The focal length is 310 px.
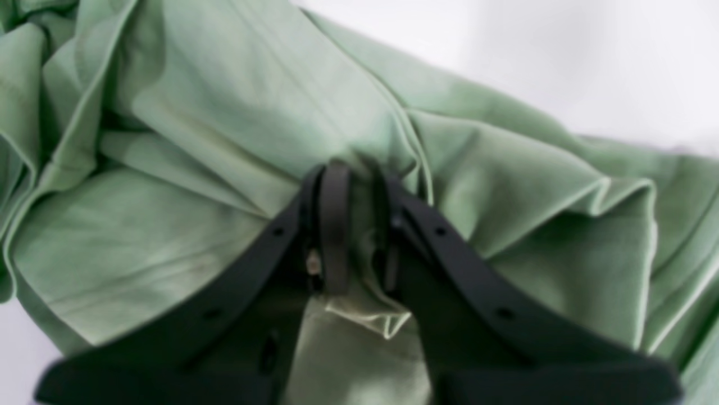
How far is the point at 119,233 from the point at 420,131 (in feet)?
0.390

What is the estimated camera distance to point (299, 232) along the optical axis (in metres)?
0.081

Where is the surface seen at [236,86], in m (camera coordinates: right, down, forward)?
(-0.043, -0.040, 0.107)

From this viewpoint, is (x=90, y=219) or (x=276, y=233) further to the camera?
(x=90, y=219)

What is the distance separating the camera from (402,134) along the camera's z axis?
102mm

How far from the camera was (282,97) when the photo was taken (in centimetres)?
10.5

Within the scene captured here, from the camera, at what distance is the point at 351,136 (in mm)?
105

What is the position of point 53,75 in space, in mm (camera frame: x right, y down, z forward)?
(-118, -49, 116)

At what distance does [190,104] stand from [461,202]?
0.336ft

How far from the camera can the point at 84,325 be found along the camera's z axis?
0.117m

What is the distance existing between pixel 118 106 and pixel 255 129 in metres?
0.057

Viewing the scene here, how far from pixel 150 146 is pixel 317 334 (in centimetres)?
9.6

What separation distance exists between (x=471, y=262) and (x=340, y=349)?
0.216 ft

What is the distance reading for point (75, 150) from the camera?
0.115m

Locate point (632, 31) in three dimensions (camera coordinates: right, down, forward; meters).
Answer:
(0.092, -0.058, 0.102)

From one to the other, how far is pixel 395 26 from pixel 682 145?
0.107m

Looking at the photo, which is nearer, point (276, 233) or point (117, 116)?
point (276, 233)

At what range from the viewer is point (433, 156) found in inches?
4.11

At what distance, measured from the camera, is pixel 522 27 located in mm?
107

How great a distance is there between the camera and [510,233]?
0.320ft
